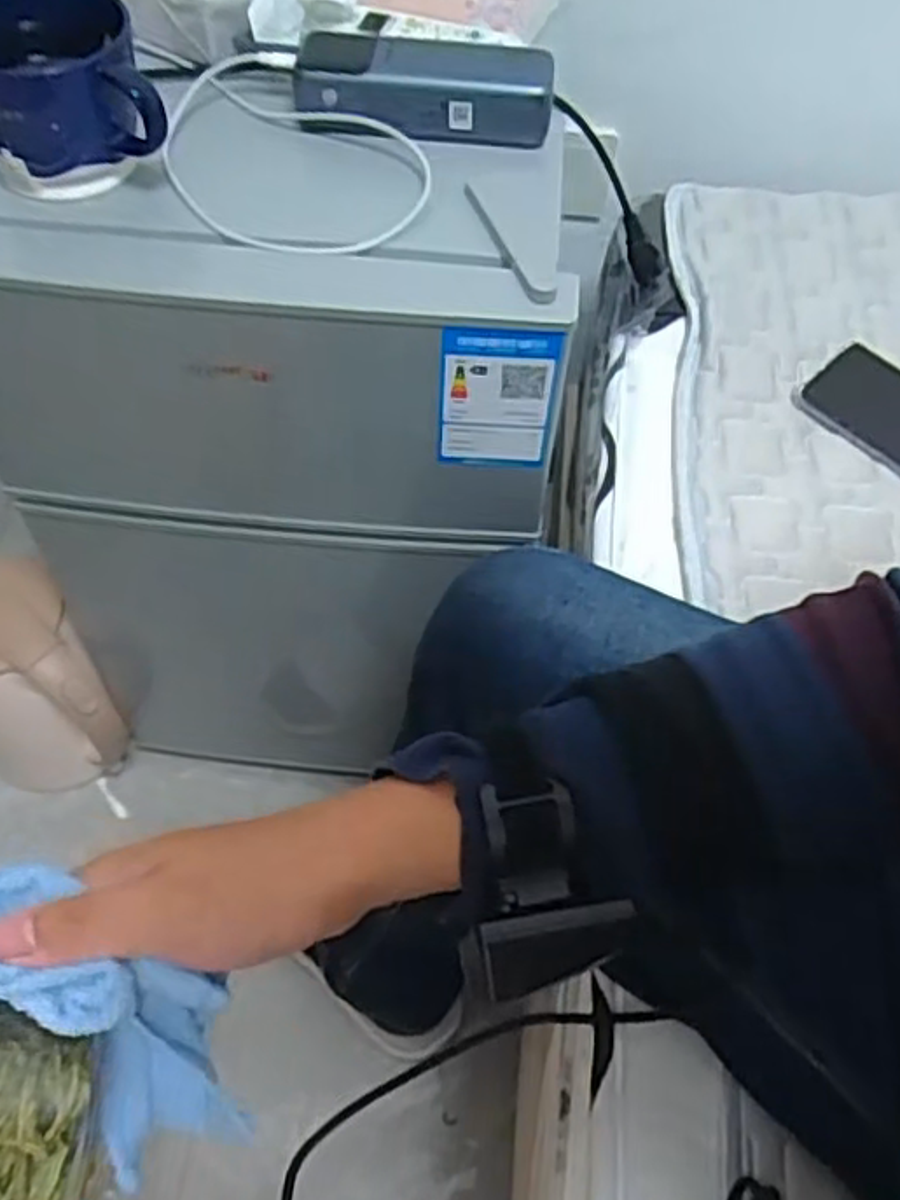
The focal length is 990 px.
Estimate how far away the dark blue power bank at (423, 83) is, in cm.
61.2
